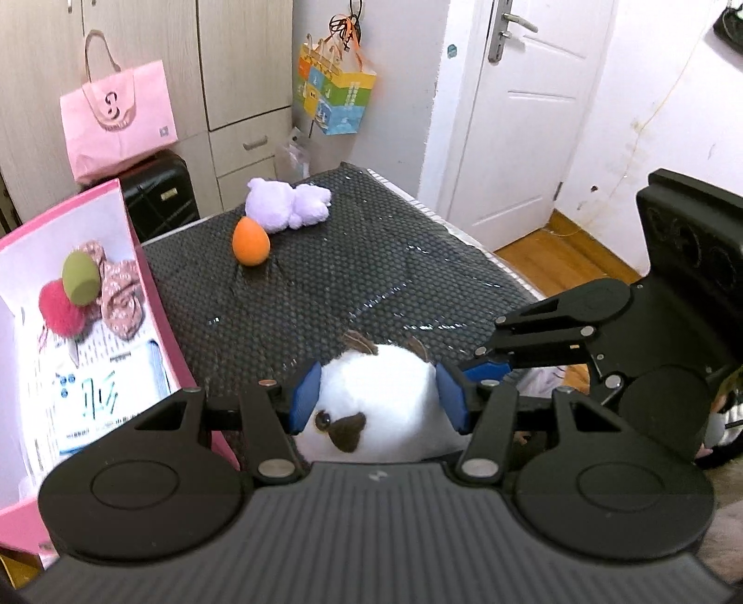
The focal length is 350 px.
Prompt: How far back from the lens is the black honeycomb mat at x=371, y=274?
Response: 36.1 centimeters

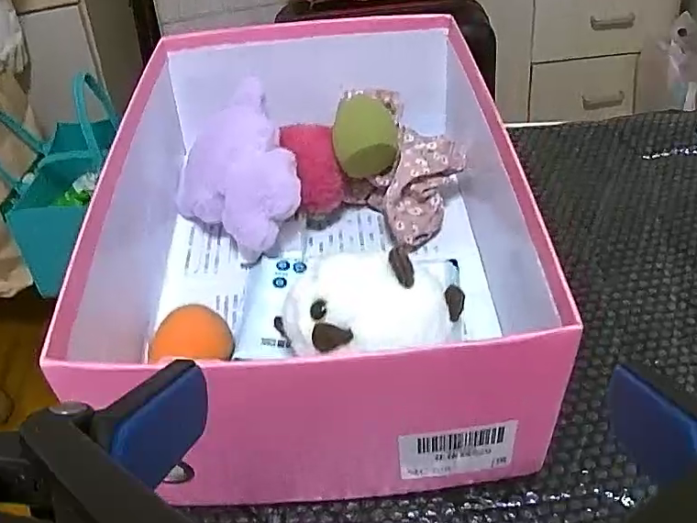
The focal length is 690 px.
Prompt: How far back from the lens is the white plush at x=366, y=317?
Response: 28.8 centimeters

